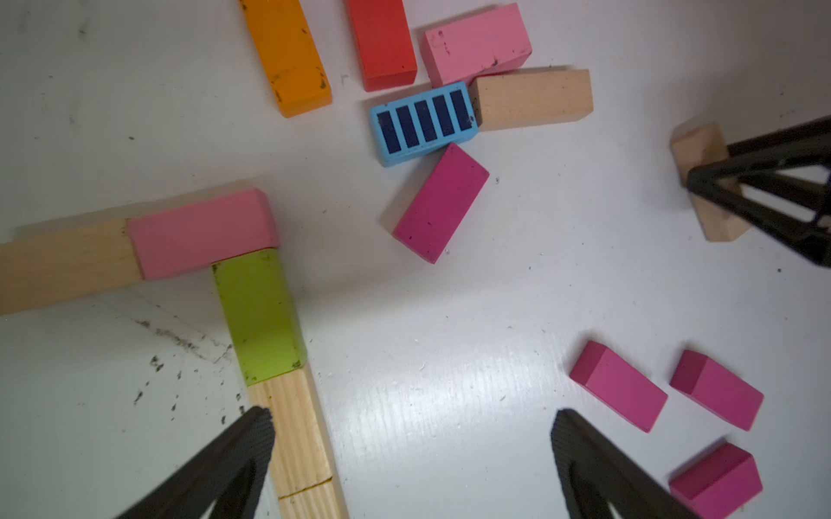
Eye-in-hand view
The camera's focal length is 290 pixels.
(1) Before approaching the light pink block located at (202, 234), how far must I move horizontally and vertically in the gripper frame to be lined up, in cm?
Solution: left 10.3 centimeters / up 3.4 centimeters
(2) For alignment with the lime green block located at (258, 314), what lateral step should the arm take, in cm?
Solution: left 7.8 centimeters
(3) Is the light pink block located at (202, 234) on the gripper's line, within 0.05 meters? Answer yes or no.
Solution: no
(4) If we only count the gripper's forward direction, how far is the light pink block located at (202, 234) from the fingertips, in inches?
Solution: 2.7 inches
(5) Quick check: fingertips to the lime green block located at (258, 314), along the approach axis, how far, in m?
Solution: 0.055 meters
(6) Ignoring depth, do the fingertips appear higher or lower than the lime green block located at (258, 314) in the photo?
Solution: lower
